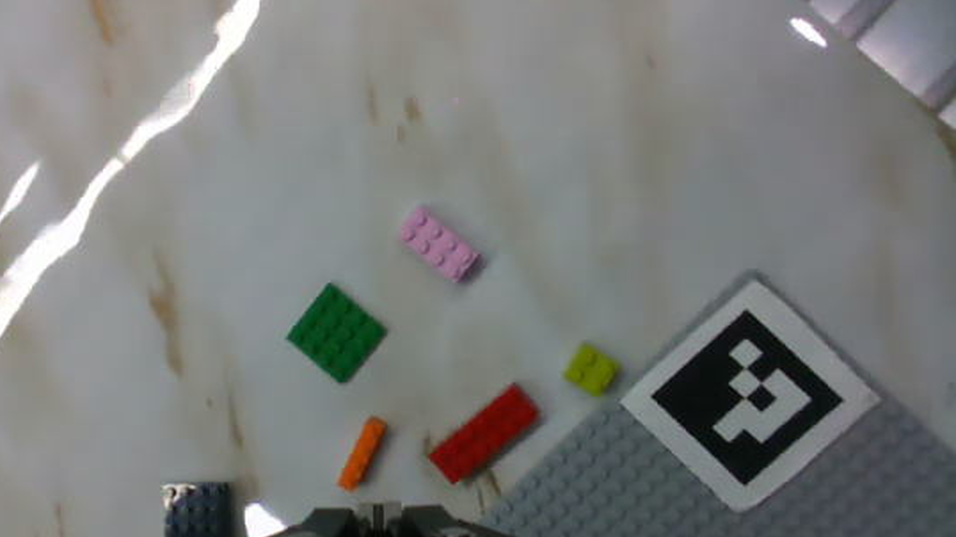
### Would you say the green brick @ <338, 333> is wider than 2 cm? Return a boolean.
true

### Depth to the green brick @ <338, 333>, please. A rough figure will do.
35 cm

